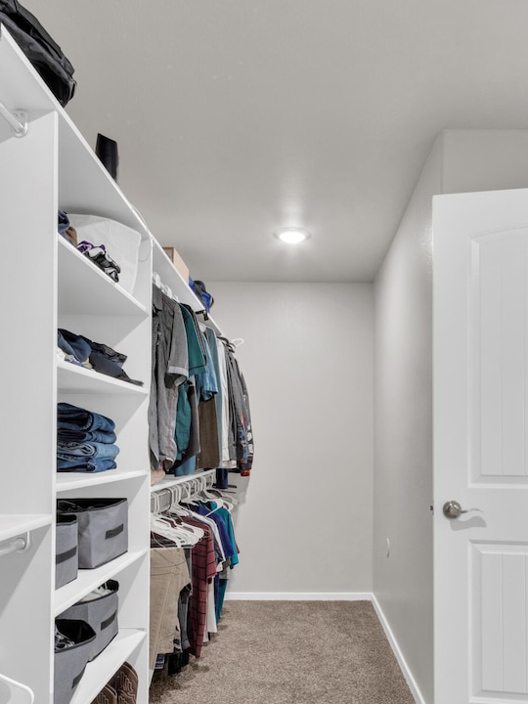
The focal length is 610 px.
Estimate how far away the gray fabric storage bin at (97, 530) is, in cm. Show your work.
Edge pixels: (92, 498), (92, 569)
Physical size ≈ 23.5 cm
Apparent size = 569 - 498 = 71 px
Depth = focal length * physical size / apparent size = 610 * 23.5 / 71 = 201.9 cm
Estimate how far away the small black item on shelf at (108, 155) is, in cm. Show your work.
Edge pixels: (98, 133), (116, 182)
Physical size ≈ 18.3 cm
Apparent size = sqrt((116 - 98)^2 + (182 - 133)^2) = 52 px
Depth = focal length * physical size / apparent size = 610 * 18.3 / 52 = 214.7 cm
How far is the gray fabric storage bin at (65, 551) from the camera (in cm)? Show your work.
Edge pixels: (66, 514), (66, 585)
Physical size ≈ 19.5 cm
Apparent size = 585 - 514 = 71 px
Depth = focal length * physical size / apparent size = 610 * 19.5 / 71 = 167.5 cm
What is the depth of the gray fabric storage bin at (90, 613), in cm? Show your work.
Edge pixels: (57, 624), (109, 580)
Physical size ≈ 21.9 cm
Apparent size = sqrt((109 - 57)^2 + (624 - 580)^2) = 68 px
Depth = focal length * physical size / apparent size = 610 * 21.9 / 68 = 196.5 cm
